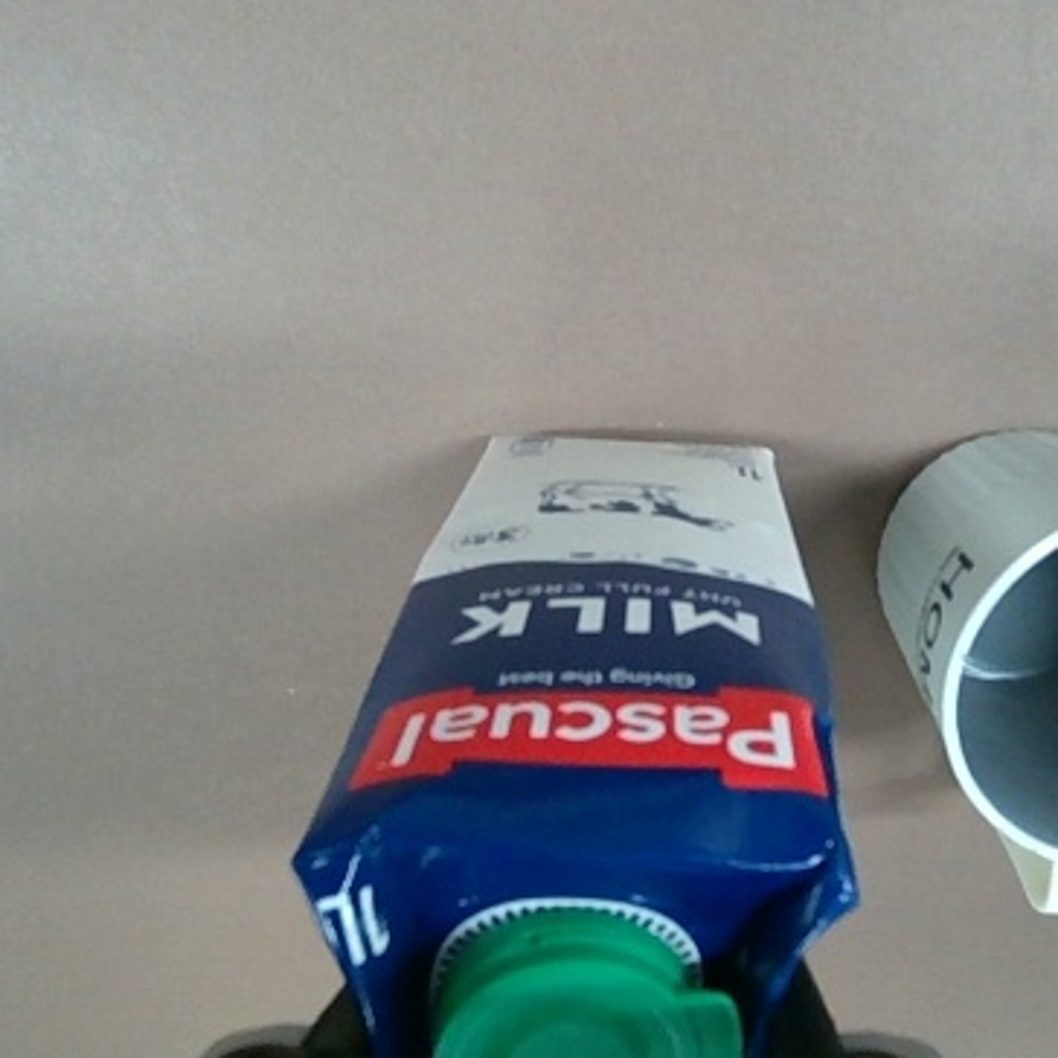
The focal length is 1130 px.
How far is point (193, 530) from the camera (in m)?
0.321
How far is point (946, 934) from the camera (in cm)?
36.0
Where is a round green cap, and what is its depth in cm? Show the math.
Position in the image: (582, 1047)
Endpoints: (434, 1042), (739, 1042)
Size in the image = 739 - 434 = 305 px
True size: about 3.4 cm
Depth = focal length * true size / size in the image = 1130 * 3.4 / 305 = 12.6 cm
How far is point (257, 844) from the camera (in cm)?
35.3
